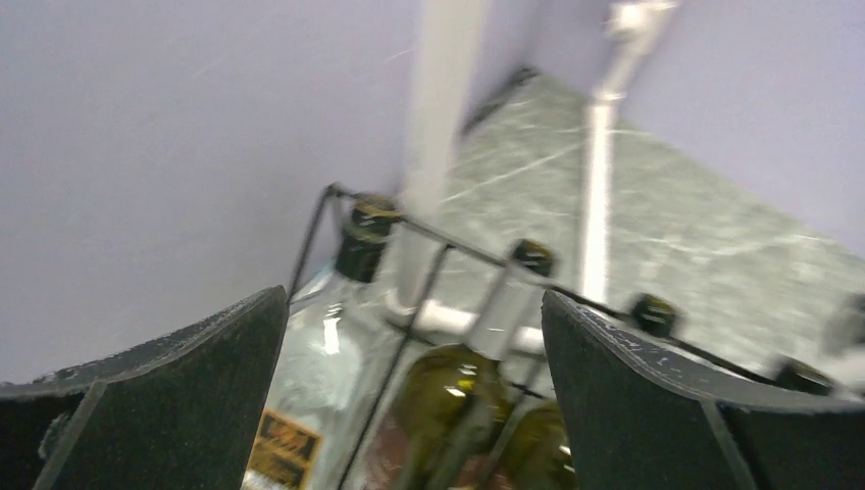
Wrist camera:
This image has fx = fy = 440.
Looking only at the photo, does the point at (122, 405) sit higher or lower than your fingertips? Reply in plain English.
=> The point at (122, 405) is lower in the photo.
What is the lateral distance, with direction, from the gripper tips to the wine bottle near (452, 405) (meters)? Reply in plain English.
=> Measured left/right from the fingertips, the wine bottle near (452, 405) sits 0.018 meters right.
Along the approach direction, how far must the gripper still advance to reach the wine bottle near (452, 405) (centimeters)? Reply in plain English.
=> The remaining forward travel before the fingers are even with the wine bottle near (452, 405) is 1.0 centimeters.
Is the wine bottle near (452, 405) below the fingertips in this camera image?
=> Yes.
